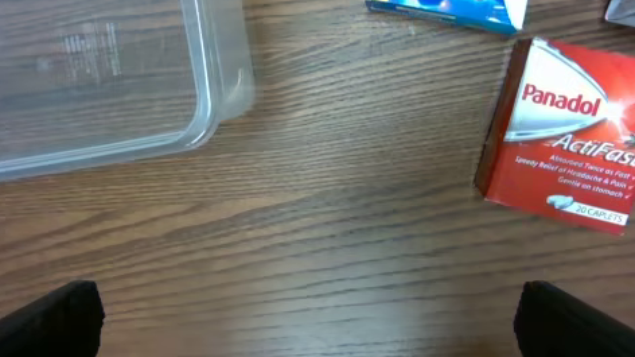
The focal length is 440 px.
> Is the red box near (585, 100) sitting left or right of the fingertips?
The answer is right.
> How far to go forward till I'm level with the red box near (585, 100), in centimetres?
13 centimetres forward.
